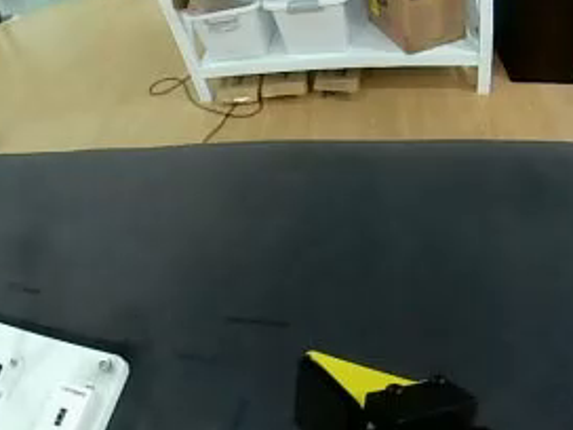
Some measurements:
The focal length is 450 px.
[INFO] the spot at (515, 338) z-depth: 0.255 meters
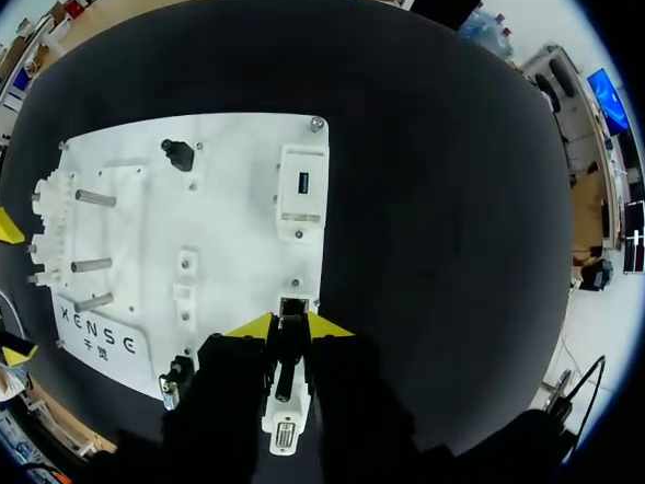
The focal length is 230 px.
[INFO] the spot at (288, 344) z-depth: 0.092 meters
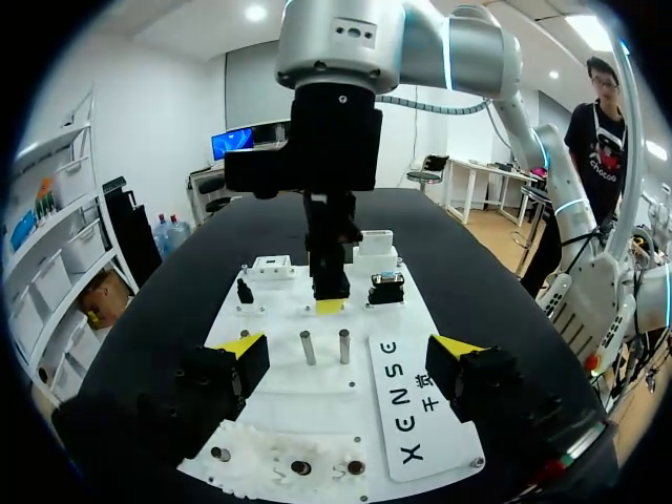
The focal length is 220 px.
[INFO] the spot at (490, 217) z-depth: 2.659 meters
